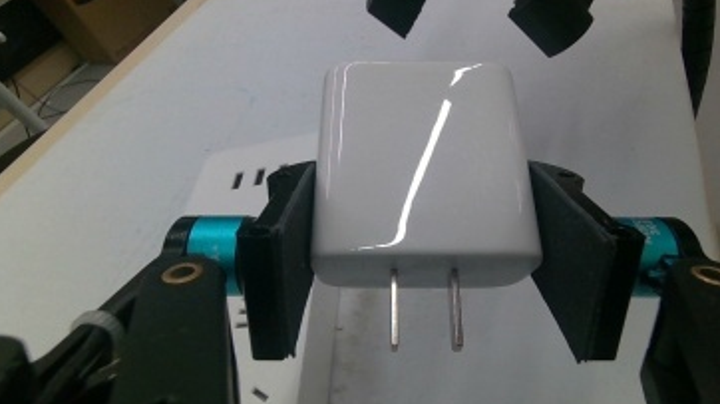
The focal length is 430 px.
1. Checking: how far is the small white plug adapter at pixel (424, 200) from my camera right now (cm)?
The depth is 9.3 cm.
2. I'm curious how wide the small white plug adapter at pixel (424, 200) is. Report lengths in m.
I'd say 0.047 m.
